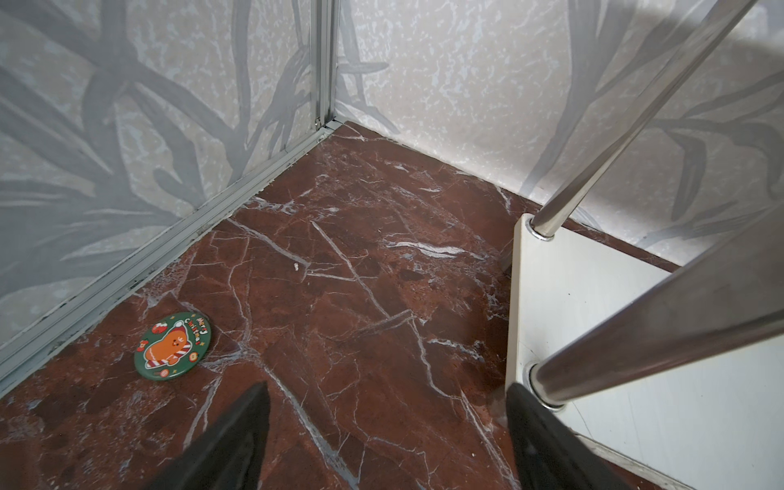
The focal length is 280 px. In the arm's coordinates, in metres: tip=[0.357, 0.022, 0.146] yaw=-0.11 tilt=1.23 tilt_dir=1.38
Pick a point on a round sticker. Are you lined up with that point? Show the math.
Round sticker: at (172, 346)
Where the gripper would land if lowered vertically: (345, 463)
Offset right in the image ≈ -0.138 m
Offset up in the image ≈ 0.064 m
Image right, in the arm's axes = (cos(yaw), sin(yaw)) = (cos(-0.11), sin(-0.11)) = (0.994, -0.110)
Image up, in the arm's axes = (-sin(yaw), cos(yaw)) = (0.110, 0.994)
Move = offset right · image right + offset up · image up = -0.138 · (0.994, -0.110) + 0.064 · (0.110, 0.994) = (-0.130, 0.079) m
New position = tip + move = (0.357, 0.022) + (-0.130, 0.079) = (0.227, 0.101) m
Distance to move = √((-0.130)² + 0.079²) = 0.152 m
Lined up (within 0.02 m)? 0.152 ≥ 0.02, so no
